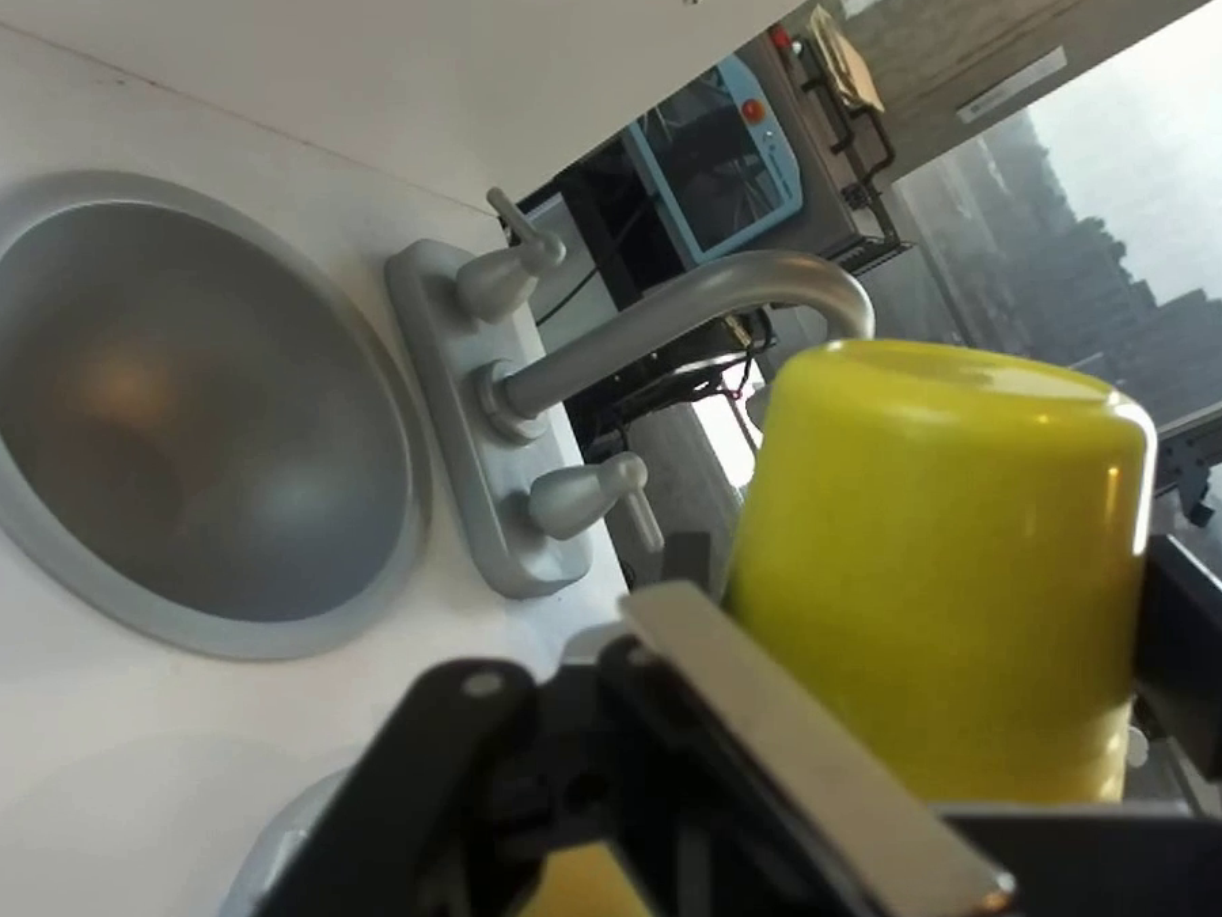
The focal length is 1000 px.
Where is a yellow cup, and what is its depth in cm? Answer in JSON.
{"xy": [944, 560], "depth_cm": 12.0}
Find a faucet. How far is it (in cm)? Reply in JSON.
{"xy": [638, 330], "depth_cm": 38.4}
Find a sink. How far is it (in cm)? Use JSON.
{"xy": [188, 427], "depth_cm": 31.3}
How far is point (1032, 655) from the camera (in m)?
0.12
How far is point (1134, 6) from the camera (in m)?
2.25
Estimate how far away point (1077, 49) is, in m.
2.28
